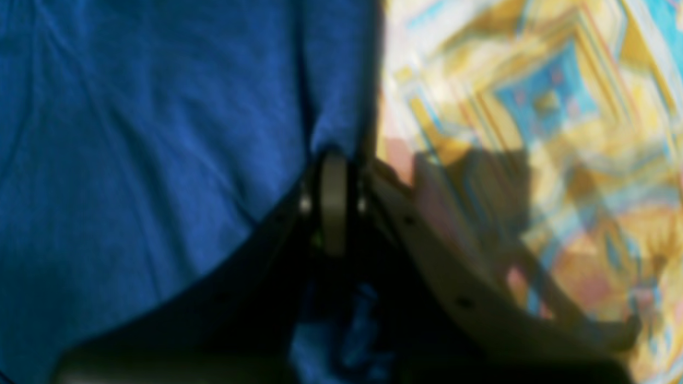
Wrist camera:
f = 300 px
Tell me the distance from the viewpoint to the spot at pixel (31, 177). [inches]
5.1 in
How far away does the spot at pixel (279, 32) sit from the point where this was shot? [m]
0.107 m
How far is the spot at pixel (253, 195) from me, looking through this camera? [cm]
11.8 cm
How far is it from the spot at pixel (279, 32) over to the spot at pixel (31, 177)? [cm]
12.8 cm
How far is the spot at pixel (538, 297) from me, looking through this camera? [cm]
11.9 cm
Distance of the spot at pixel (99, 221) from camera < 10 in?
yes
